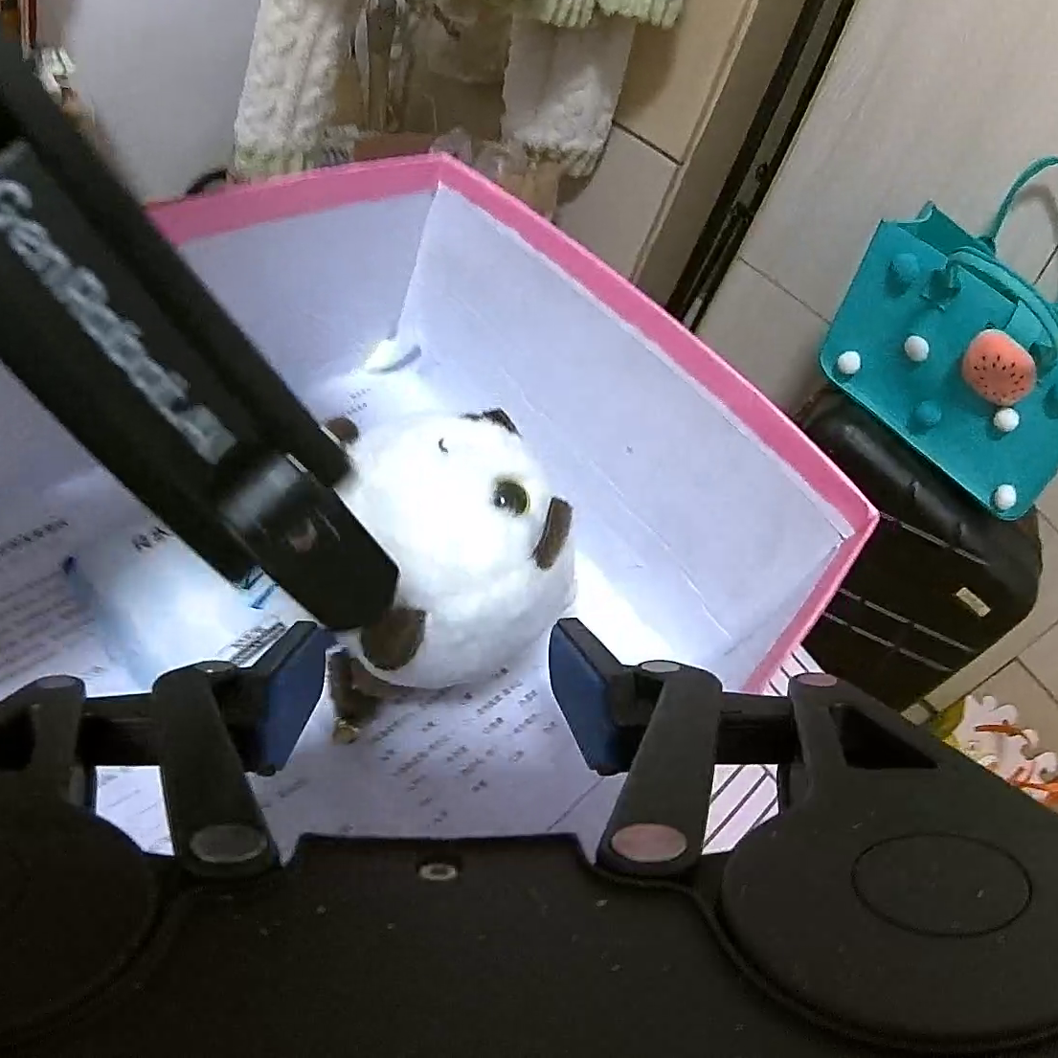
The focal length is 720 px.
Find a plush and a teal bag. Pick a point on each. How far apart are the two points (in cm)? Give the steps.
Plush: at (455, 493), depth ≈ 16.2 cm
Teal bag: at (986, 377), depth ≈ 50.3 cm
Difference across the image ≈ 50.4 cm
Depth difference = 50.3 − 16.2 = 34.1 cm
Distance = √(difference across the image² + depth difference²) = √(50.4² + 34.1²) = 60.9 cm
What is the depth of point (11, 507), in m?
0.22
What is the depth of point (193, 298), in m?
0.06
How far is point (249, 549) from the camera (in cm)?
7.9
